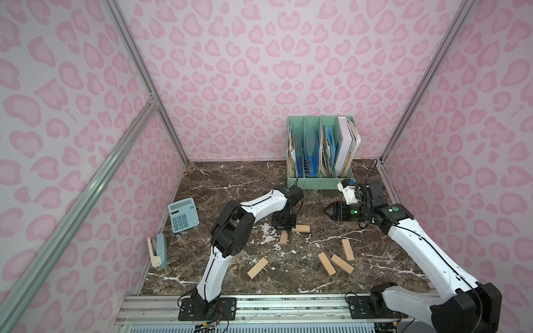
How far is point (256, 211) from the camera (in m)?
0.585
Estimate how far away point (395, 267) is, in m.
0.841
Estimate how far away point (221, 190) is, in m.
1.099
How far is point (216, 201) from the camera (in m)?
1.060
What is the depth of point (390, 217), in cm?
53.8
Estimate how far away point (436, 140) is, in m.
0.881
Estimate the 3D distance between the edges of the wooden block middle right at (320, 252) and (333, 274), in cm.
9.4
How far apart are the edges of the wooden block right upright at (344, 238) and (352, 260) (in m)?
0.093
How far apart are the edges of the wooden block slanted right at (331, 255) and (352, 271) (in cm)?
9.6
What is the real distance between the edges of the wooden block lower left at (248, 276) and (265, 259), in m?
0.091
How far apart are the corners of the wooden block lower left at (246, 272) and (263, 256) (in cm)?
8.7
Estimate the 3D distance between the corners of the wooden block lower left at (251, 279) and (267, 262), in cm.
8.6
